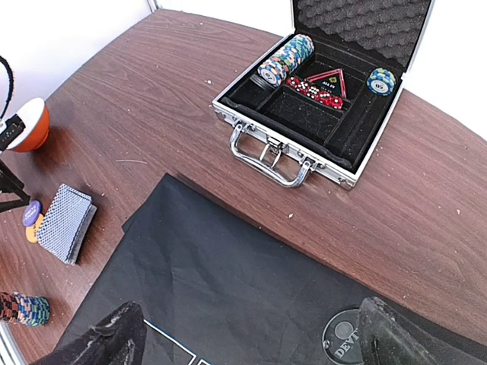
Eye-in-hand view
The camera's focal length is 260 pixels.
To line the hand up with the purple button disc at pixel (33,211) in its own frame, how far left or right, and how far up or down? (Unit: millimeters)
344 to the left; 82 down
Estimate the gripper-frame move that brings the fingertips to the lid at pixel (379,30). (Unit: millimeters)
184 to the right; 167 up; 286 forward
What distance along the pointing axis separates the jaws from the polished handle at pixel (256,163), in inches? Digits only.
9
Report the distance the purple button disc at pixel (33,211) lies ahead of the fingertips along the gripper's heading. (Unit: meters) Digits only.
0.21
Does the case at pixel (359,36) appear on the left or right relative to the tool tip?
right
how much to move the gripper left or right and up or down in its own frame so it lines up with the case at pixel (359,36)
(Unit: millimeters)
167 to the right; 158 up
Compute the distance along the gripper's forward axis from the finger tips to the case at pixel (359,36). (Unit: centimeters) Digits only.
32
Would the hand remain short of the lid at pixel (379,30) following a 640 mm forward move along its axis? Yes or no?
no
